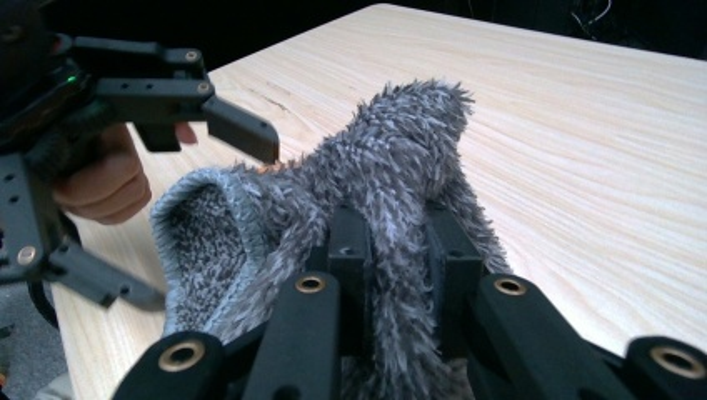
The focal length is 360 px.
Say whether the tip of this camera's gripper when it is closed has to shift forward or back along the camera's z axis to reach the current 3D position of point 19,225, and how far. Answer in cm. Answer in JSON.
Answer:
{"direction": "forward", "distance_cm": 1.9}

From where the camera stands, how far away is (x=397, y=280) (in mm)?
79

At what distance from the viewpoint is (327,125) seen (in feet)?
1.264

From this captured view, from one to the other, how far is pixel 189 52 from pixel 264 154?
6.7 centimetres

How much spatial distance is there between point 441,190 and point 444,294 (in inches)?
1.31

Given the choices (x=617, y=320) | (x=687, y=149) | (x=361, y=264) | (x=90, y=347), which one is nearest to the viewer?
(x=361, y=264)

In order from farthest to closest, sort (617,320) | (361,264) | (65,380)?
(65,380), (617,320), (361,264)

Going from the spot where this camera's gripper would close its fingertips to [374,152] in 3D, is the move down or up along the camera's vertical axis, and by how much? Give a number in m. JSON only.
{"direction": "up", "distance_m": 0.018}

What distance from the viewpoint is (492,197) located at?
276 mm

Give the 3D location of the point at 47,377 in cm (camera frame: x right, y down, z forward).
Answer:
(-80.4, 46.8, 94.9)

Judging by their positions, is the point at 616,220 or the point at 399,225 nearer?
the point at 399,225

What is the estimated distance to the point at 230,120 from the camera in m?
0.169

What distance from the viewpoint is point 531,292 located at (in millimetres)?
66

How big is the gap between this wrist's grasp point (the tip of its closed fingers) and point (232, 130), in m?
0.099

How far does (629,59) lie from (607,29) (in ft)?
4.873

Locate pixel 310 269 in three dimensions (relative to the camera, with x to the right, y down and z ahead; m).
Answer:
(-0.009, 0.015, 0.080)

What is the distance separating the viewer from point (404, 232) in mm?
84

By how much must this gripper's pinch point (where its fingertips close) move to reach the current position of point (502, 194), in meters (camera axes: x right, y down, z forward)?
(0.106, -0.011, 0.165)

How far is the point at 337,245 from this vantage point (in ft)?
0.247

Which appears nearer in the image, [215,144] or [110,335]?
[110,335]

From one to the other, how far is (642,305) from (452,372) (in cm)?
19.0

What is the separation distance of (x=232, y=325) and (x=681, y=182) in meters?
0.323

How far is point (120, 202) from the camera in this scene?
0.682 feet

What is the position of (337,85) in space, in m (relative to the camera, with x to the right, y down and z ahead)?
(-0.019, -0.141, 0.449)

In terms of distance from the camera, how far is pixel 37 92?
14.9cm

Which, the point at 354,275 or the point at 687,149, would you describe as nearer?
the point at 354,275

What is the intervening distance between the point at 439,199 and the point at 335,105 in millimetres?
337
